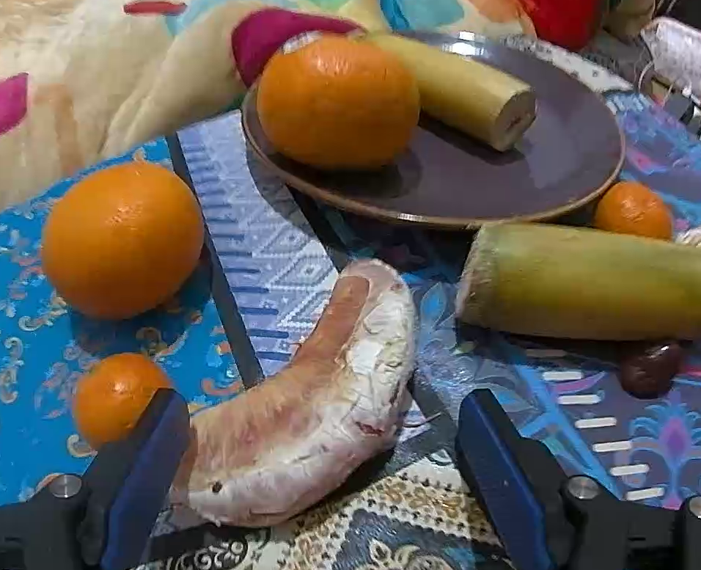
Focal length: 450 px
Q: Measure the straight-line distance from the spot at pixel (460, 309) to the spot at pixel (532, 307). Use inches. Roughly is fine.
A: ~1in
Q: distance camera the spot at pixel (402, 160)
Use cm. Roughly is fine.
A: ~20cm
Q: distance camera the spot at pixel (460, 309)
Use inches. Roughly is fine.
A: ~6in
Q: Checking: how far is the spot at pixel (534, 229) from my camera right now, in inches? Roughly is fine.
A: ~5in
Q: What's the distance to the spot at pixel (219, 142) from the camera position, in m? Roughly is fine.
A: ~0.22m
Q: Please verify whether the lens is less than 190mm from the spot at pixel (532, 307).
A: yes
